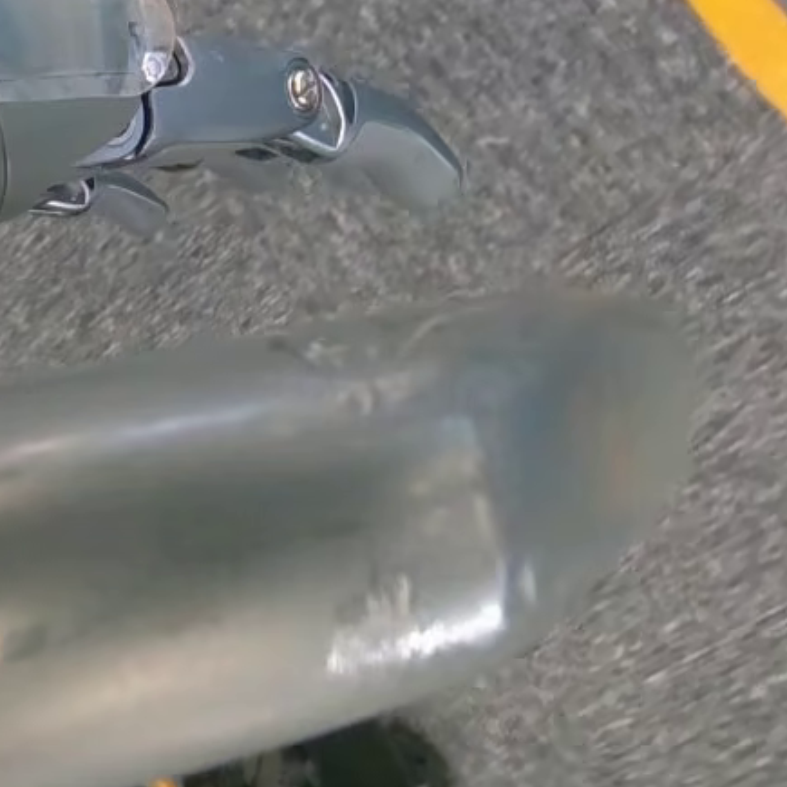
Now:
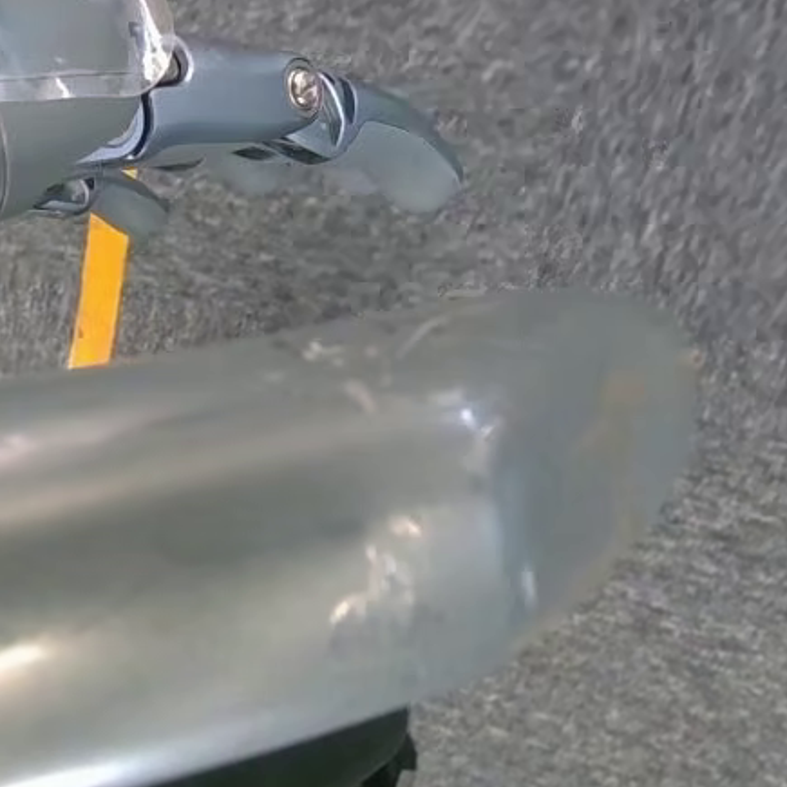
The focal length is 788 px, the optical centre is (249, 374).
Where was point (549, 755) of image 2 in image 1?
out of view
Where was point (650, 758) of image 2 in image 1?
out of view
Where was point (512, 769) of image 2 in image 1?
out of view
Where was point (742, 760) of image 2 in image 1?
out of view
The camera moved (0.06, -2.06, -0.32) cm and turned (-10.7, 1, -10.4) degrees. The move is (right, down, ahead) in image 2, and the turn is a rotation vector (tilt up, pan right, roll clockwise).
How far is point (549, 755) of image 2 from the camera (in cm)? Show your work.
In image 1: out of view, so can't triangulate
Estimated depth: about 40.2 cm
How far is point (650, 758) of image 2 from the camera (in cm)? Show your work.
In image 1: out of view, so can't triangulate
Estimated depth: about 38.7 cm
